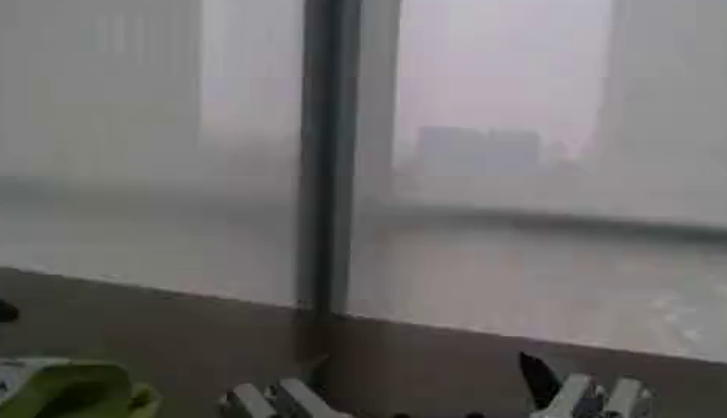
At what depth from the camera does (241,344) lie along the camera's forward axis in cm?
58.4

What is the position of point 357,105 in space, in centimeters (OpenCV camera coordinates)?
(-0.9, -17.7, 89.1)

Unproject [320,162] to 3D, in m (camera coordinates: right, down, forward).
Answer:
(-0.074, -0.080, 0.909)

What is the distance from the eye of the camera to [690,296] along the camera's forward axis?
74.9 cm

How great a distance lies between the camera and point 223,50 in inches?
36.79

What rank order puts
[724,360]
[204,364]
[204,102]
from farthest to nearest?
1. [204,102]
2. [724,360]
3. [204,364]

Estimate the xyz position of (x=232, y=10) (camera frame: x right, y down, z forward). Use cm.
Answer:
(-22.7, -34.6, 92.4)

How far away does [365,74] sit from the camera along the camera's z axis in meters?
0.883

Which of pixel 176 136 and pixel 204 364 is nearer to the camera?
pixel 204 364

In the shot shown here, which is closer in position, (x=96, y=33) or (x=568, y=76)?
(x=568, y=76)

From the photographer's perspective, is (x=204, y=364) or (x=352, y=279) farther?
(x=352, y=279)

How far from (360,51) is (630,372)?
2.120 feet

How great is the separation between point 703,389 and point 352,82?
26.93 inches

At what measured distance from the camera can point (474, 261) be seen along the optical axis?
2.770 ft

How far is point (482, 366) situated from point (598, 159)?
41.7 cm

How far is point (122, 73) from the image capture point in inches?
38.78

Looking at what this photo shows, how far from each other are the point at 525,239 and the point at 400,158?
0.252m

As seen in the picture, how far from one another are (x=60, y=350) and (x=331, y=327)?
11.74 inches

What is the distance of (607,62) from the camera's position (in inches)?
30.06

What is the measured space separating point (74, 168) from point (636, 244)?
1036mm

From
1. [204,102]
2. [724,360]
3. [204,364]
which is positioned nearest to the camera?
[204,364]

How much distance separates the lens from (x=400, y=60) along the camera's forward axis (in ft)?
2.819

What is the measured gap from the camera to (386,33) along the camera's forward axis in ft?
2.829
